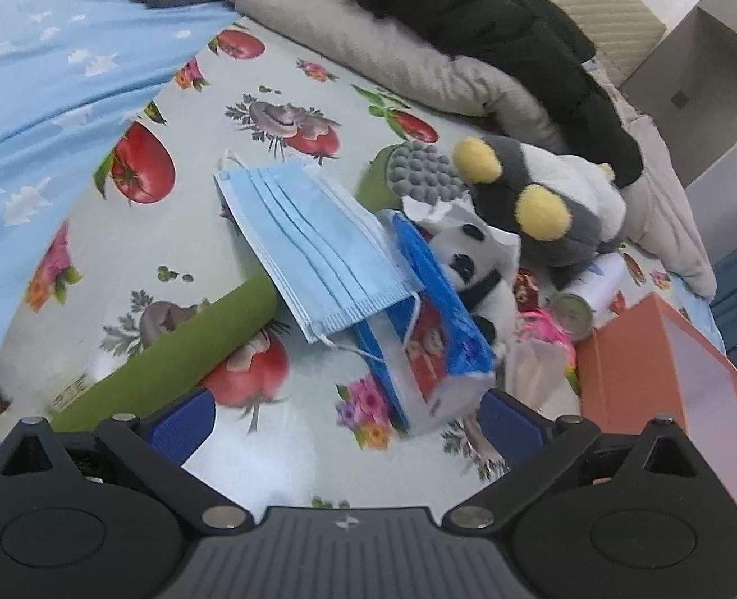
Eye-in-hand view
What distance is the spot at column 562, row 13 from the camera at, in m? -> ~0.723 metres
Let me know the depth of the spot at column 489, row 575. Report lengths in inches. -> ~1.8 inches
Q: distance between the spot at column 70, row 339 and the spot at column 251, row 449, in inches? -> ~5.1 inches
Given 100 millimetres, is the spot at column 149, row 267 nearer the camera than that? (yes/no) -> no
